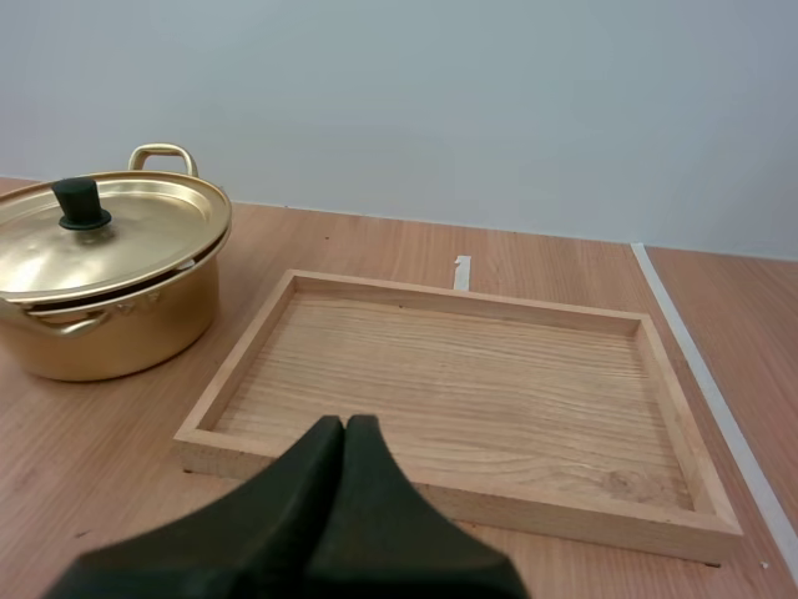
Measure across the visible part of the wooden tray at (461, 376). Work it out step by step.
Real span ~ 26.1 cm
Edges: (223, 362), (704, 443)
Span in the image = sqrt((704 - 223)**2 + (443 - 362)**2) = 488 px
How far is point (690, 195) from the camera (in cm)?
42.6
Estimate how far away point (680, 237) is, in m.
0.451
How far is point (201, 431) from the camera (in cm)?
23.8
